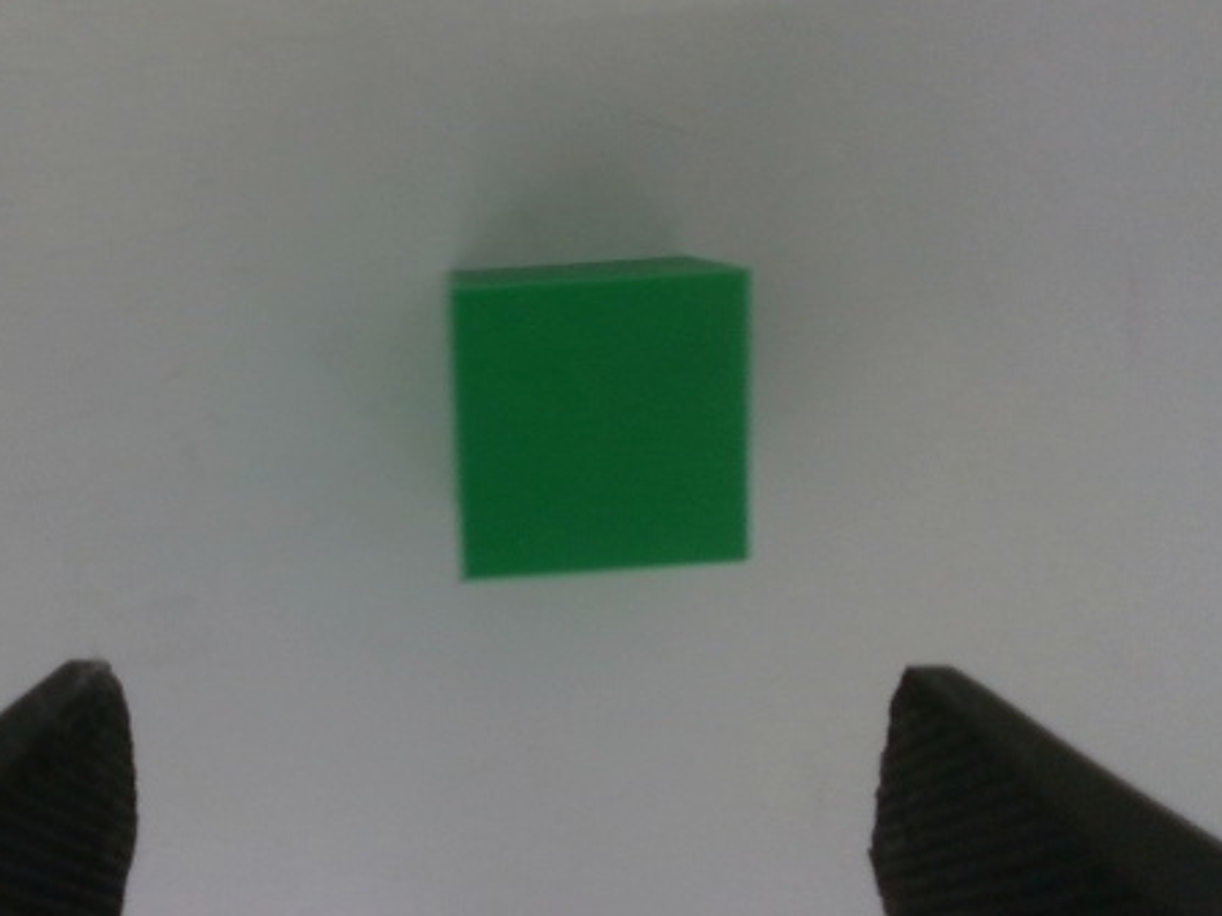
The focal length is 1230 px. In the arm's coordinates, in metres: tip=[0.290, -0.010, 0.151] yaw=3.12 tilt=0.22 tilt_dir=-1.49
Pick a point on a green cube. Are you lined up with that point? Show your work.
Green cube: at (597, 343)
Going straight down, the gripper lands at: (494, 543)
Error right in the image ≈ 0.015 m
Error up in the image ≈ 0.033 m
Image right, in the arm's axes = (cos(yaw), sin(yaw)) = (cos(3.12), sin(3.12)) = (-1.000, 0.022)
Image up, in the arm's axes = (-sin(yaw), cos(yaw)) = (-0.022, -1.000)
Move = error right * image right + error up * image up = 0.015 * (-1.000, 0.022) + 0.033 * (-0.022, -1.000) = (-0.016, -0.033) m
Goal = tip + move = (0.290, -0.010) + (-0.016, -0.033) = (0.274, -0.043) m
Length of the move = sqrt((-0.016)^2 + (-0.033)^2) = 0.037 m
Lined up (within 0.02 m)? 0.037 >= 0.02, so no
